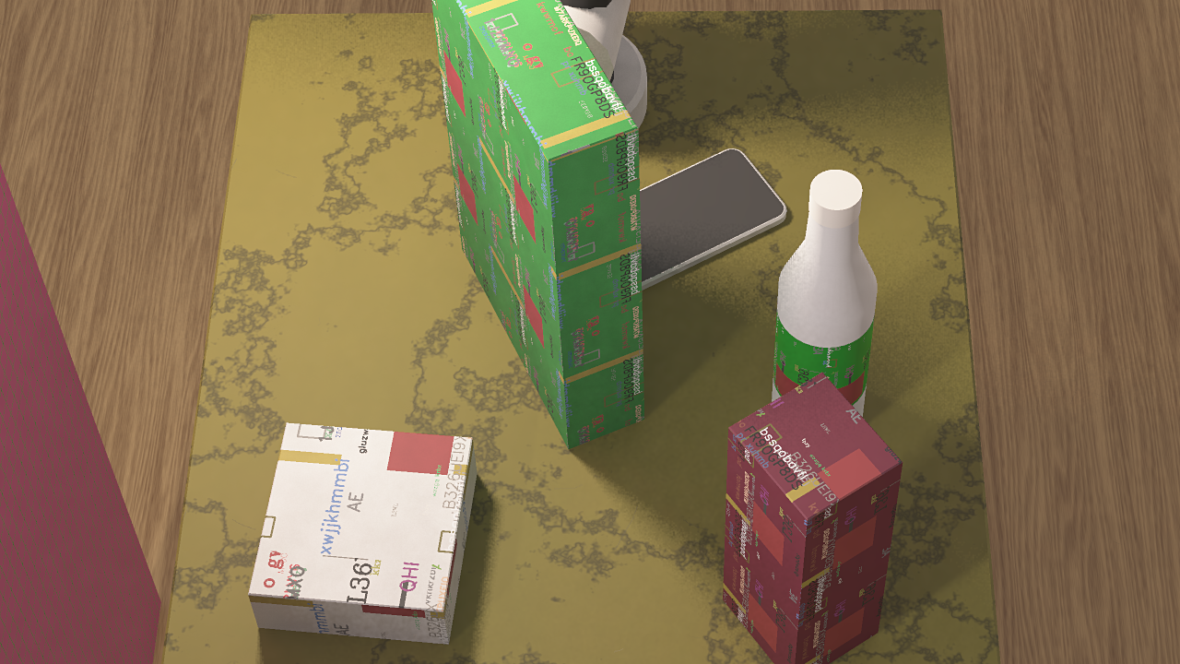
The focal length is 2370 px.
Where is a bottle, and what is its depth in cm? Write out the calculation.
Pixel: (827, 296)
Opposite edges: (778, 285), (876, 295)
Apparent span = sqrt((876 - 778)**2 + (295 - 285)**2) = 99 px
Real span ~ 5.9 cm
Distance from the camera = focal length * real span / apparent span = 2370 * 5.9 / 99 = 141.2 cm
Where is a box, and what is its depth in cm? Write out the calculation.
Pixel: (364, 533)
Opposite edges: (353, 636), (371, 430)
Apparent span = sqrt((371 - 353)**2 + (636 - 430)**2) = 207 px
Real span ~ 13.2 cm
Distance from the camera = focal length * real span / apparent span = 2370 * 13.2 / 207 = 151.1 cm
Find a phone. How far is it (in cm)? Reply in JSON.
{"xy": [703, 213], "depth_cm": 164.0}
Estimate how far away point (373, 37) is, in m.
1.756
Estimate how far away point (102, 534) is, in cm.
228.8
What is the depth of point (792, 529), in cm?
130.3
